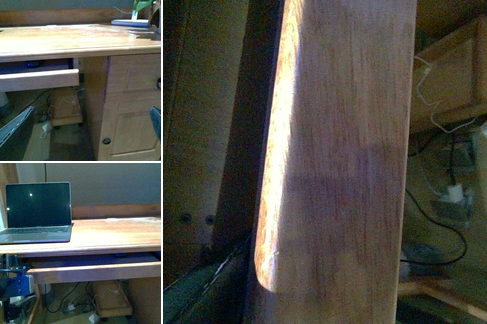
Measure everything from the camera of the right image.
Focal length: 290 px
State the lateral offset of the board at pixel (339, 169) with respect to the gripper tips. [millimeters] left: 13
